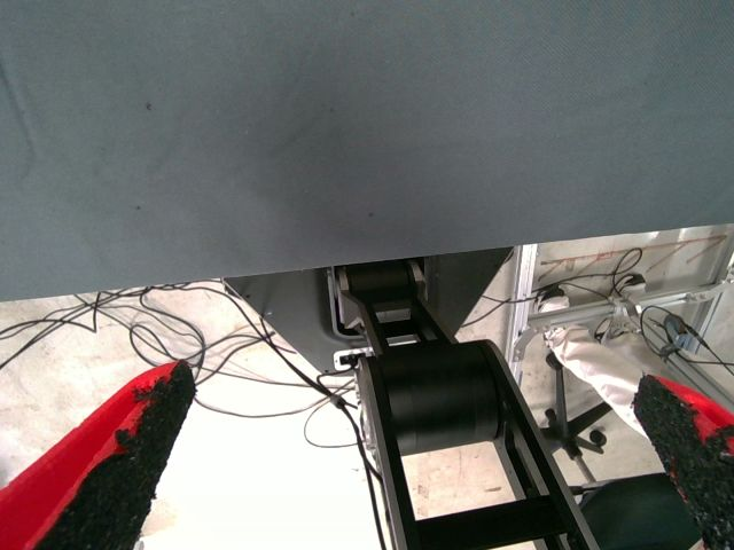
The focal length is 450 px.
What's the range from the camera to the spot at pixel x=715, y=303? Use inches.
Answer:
About 60.1 in.
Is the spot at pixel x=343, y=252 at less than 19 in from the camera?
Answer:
Yes.
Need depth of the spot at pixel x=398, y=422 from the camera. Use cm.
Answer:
About 48.3 cm.
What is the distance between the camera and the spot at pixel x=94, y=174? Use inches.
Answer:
About 7.1 in.
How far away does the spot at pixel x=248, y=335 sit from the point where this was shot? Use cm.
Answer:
About 130.2 cm.
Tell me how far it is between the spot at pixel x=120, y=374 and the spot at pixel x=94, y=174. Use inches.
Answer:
About 52.9 in.
